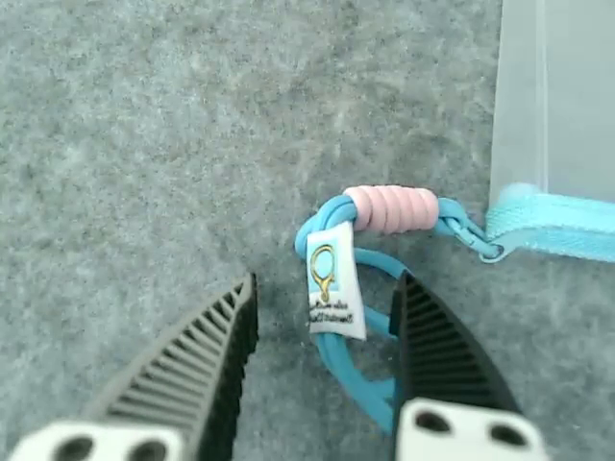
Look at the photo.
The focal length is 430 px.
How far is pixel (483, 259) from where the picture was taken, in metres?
Somewhere near 0.149 m.
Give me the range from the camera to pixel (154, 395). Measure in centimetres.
8.5 cm, roughly.
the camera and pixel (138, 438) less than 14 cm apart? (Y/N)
Y.
